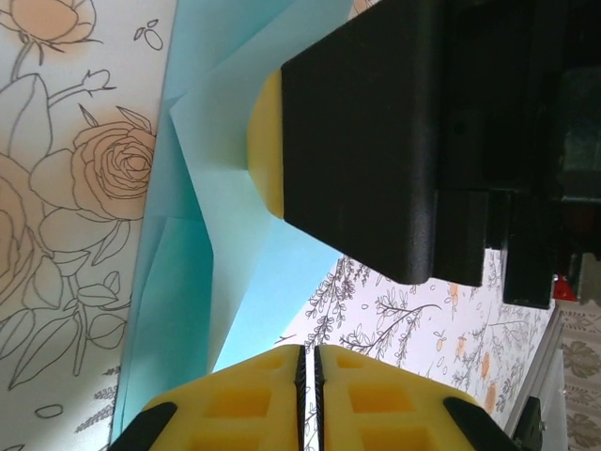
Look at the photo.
**Depth of the surface at (154, 69) from the viewer (cm)?**
10.2 cm

**depth from camera for the surface at (128, 368)
Measure in cm.**
9.8 cm

**From where this photo was taken, how far away is the surface at (363, 45) (cm)?**
7.1 cm

**From this vantage point, how far off is the surface at (212, 85) (cm)?**
11.5 cm

**Between the surface at (158, 245) and the surface at (1, 284), which is nearer the lens?**
The surface at (1, 284)

**how far between the surface at (212, 85) and the surface at (247, 147)
Measure in cm.**
2.2 cm

**Kindly provide the distance between the surface at (128, 368) and the surface at (1, 284). Measure in cm.**
3.7 cm

